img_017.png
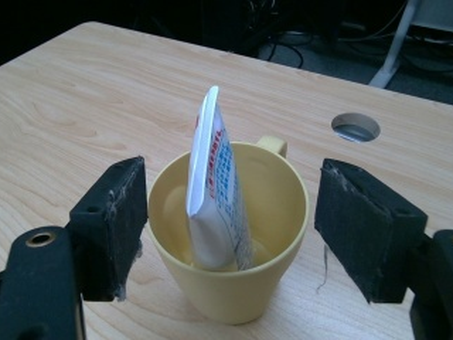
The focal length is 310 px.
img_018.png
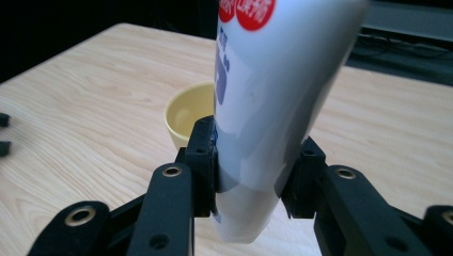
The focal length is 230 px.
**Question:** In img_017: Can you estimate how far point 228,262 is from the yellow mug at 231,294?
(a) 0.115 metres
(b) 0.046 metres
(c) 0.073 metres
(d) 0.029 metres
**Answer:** (d) 0.029 metres

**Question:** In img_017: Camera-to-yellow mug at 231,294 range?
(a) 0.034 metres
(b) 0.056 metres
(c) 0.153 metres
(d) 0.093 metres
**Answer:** (c) 0.153 metres

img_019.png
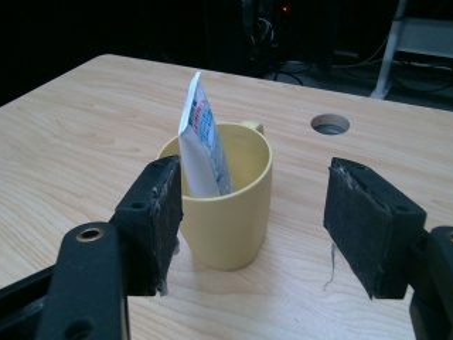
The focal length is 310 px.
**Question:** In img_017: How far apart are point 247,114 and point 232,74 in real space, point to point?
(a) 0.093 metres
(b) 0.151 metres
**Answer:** (a) 0.093 metres

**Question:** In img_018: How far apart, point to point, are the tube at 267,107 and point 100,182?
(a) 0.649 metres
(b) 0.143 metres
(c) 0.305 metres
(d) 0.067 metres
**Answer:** (c) 0.305 metres

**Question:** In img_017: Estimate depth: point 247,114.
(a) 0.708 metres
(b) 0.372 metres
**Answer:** (b) 0.372 metres

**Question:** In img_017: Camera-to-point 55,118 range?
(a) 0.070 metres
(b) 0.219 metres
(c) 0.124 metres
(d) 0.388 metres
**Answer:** (d) 0.388 metres

